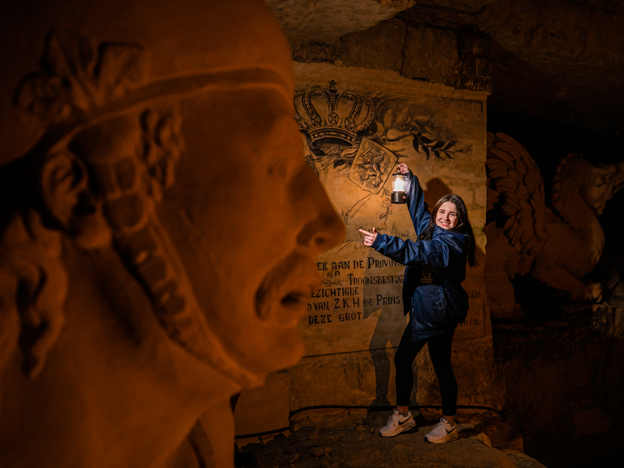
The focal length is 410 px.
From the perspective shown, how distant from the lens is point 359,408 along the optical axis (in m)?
3.03

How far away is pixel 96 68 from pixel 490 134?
4.61m

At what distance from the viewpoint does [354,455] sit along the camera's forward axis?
8.26 ft

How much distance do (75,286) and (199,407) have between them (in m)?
0.30

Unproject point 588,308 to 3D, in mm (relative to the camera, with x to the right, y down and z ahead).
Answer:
(3109, 834, 4542)

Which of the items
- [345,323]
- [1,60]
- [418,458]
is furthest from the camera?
[345,323]

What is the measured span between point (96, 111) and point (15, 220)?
0.62 feet

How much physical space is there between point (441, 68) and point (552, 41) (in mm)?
903

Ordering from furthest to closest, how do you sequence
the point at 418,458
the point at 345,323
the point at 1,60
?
the point at 345,323
the point at 418,458
the point at 1,60

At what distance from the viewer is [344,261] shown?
9.95ft

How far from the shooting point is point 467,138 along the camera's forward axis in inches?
130

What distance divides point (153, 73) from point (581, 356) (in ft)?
17.0

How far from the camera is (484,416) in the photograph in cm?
323

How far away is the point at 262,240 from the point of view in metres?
0.70

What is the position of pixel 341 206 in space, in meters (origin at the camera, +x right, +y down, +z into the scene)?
(0.22, -0.21, 3.04)

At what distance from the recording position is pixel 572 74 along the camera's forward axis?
3.67 metres

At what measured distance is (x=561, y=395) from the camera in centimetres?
432

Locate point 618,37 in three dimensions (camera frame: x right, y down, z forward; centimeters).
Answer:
(251, -161, 330)

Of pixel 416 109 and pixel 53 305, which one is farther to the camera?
pixel 416 109

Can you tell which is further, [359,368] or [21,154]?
[359,368]

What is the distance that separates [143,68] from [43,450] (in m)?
0.57

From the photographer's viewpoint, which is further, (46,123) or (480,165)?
(480,165)

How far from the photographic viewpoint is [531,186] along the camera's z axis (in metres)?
4.52
